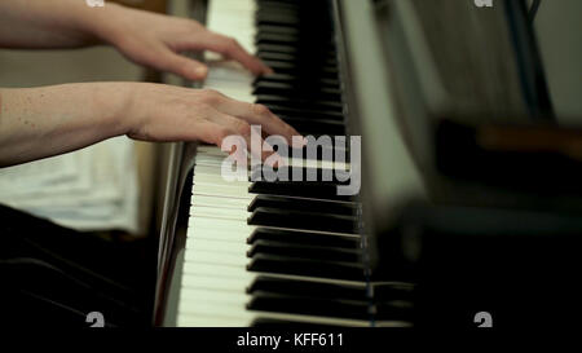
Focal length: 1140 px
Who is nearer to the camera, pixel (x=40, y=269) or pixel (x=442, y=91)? Pixel (x=442, y=91)
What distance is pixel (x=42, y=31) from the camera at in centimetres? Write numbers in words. One hundred fifteen centimetres
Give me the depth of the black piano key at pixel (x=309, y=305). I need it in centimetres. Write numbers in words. Eighty-six centimetres
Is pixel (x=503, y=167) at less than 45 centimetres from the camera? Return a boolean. False
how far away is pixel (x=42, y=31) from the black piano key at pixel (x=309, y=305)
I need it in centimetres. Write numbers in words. Forty-six centimetres
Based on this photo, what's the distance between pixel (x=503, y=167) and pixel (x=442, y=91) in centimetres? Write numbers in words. Ten centimetres
